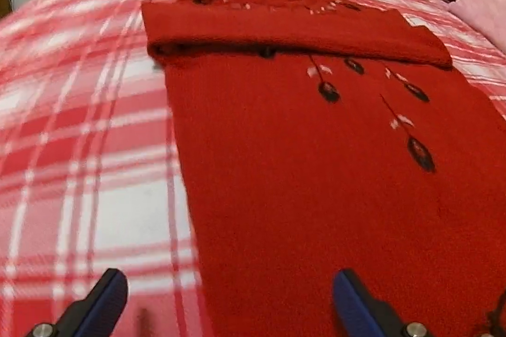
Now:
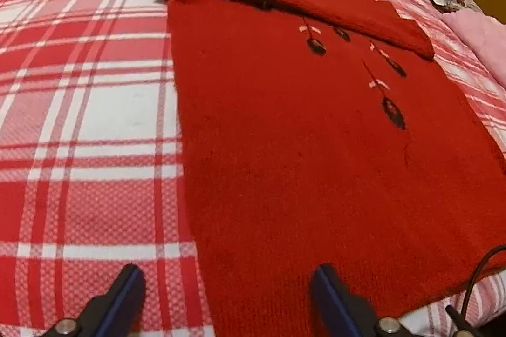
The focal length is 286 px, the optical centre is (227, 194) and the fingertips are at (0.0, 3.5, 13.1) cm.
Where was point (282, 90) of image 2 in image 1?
[297, 160]
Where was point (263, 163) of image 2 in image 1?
[283, 255]
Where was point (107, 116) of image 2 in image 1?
[119, 221]
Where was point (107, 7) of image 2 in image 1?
[105, 83]
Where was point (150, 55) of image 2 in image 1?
[153, 140]
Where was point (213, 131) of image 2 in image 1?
[227, 223]
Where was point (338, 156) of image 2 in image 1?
[365, 228]
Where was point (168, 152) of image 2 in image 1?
[184, 258]
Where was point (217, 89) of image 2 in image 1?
[227, 173]
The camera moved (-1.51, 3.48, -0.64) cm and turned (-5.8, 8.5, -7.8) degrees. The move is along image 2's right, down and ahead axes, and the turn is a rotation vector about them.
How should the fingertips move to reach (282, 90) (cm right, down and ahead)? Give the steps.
Same point in image 1: (297, 160)
Lens distortion: too large to triangulate
Estimated depth ≈ 17.4 cm
Right of the camera ≈ 3.5 cm
Down from the camera ≈ -6.7 cm
From the fingertips = (right, down, depth) − fingertips = (3.5, -6.7, 17.4) − (0.0, 3.5, 13.1) = (3.5, -10.2, 4.3) cm
Between the fingers? no
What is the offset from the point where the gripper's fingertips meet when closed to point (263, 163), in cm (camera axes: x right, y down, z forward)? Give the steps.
Same point in image 1: (283, 255)
Lens distortion: small
With the camera's turn undone = (283, 255) rotated by (5.8, -8.5, 7.8) degrees = (233, 229)
Parallax in y = 229 − 163 = 66 px
Pixels from centre = 229 − 194 = 35 px
Depth = (focal length × move down − pixels from centre × move ahead) / parallax = (286 × 3.48 − 35 × (-0.64)) / 66 = (995.28 − (-22.4)) / 66 = 1017.68 / 66 = 15.4 cm
Right of the camera = (x − centre x) × depth / focal length = (263 − 227) × 15.4 / 286 = 1.9 cm
Down from the camera = (y − centre y) × depth / focal length = (163 − 194) × 15.4 / 286 = -1.7 cm
From the fingertips = (right, down, depth) − fingertips = (1.9, -1.7, 15.4) − (0.0, 3.5, 13.1) = (1.9, -5.2, 2.3) cm
Between the fingers? no
